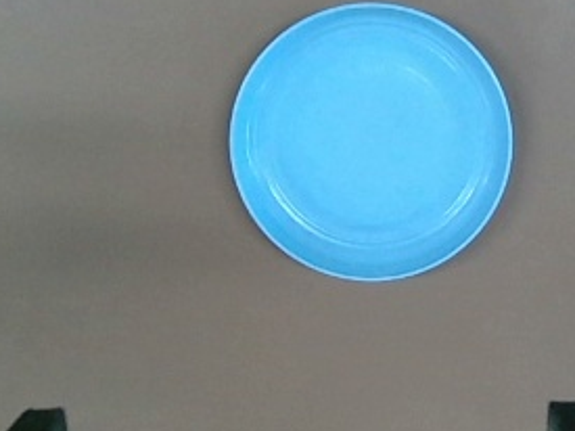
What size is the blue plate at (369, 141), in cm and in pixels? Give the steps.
Physical span ~ 19.5 cm
Opposite edges: (231, 142), (511, 142)
Span in the image = 511 - 231 = 280 px
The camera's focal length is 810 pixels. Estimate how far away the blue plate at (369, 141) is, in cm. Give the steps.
Distance = focal length * physical span / span in the image = 810 * 19.5 / 280 = 56.4 cm
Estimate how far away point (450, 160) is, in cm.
58.5
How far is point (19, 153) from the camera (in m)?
0.596
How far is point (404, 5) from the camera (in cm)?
57.5
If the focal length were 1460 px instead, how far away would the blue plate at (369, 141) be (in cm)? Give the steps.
Distance = focal length * physical span / span in the image = 1460 * 19.5 / 280 = 101.7 cm
